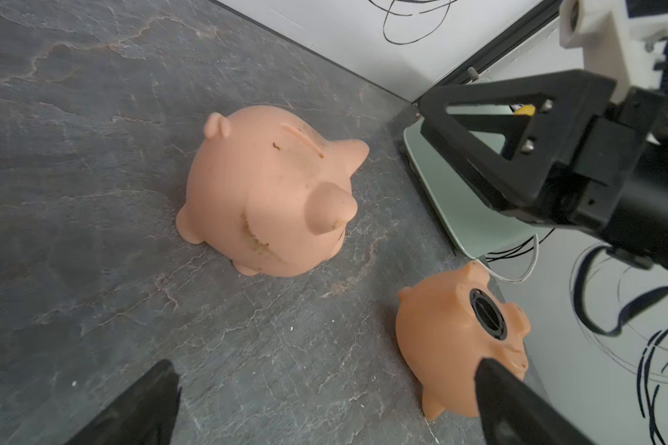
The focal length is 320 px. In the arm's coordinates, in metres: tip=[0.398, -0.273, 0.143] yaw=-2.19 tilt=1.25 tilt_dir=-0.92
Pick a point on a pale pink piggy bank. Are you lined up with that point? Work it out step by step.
Pale pink piggy bank: pixel (269, 206)
Going straight down, the gripper lands at: (156, 405)
Gap right in the picture: about 0.007 m
Gap up in the picture: about 0.085 m
Picture right, in the arm's axes = (cos(yaw), sin(yaw)) = (cos(-2.19), sin(-2.19)) = (-0.580, -0.814)
Picture up, in the arm's axes = (-sin(yaw), cos(yaw)) = (0.814, -0.580)
Move = gap right * picture right + gap up * picture up = 0.007 * (-0.580, -0.814) + 0.085 * (0.814, -0.580) = (0.065, -0.055) m
New position = tip + move = (0.398, -0.273) + (0.065, -0.055) = (0.463, -0.328) m
Distance to move = sqrt(0.065^2 + (-0.055)^2) = 0.085 m
Lined up (within 0.02 m)? 0.085 >= 0.02, so no
